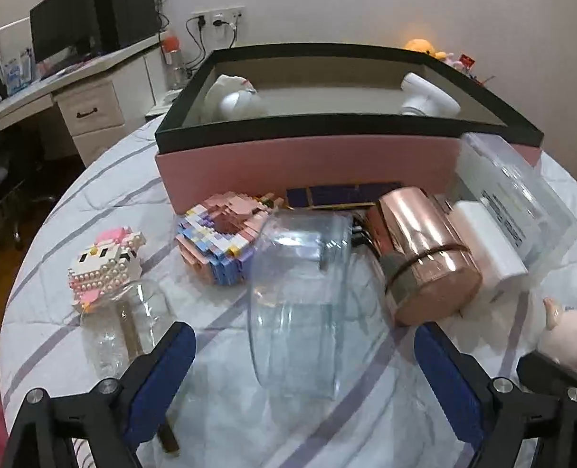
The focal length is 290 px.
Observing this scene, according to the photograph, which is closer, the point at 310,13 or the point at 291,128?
the point at 291,128

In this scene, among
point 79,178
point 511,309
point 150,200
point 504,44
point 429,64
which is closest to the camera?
point 511,309

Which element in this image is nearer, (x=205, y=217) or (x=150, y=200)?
(x=205, y=217)

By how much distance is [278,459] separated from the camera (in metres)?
0.087

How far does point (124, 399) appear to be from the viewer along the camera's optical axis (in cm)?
6.2

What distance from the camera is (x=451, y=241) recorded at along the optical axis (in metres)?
0.107

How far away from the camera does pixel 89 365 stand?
110mm

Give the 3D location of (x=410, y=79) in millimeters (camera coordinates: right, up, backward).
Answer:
(103, 134, -211)

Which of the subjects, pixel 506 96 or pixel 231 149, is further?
pixel 506 96

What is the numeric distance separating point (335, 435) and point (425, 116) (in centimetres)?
17.2

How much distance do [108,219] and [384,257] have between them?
0.600 ft

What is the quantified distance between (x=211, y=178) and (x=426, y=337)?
142mm

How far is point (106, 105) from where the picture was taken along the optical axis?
83.4 centimetres

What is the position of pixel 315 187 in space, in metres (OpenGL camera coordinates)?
(0.017, 0.029, -0.179)

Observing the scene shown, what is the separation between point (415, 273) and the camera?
104 mm

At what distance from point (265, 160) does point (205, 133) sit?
3.8 centimetres

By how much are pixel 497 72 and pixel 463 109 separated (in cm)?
135.5

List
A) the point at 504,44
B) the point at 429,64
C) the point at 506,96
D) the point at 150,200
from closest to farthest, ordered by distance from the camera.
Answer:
1. the point at 150,200
2. the point at 429,64
3. the point at 504,44
4. the point at 506,96

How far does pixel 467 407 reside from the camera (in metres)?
0.060

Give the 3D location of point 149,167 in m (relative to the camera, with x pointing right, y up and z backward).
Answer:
(-0.119, 0.058, -0.226)

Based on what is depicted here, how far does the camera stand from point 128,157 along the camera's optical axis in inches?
9.44

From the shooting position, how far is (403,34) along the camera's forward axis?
3.350 feet

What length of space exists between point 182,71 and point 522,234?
4.709 ft
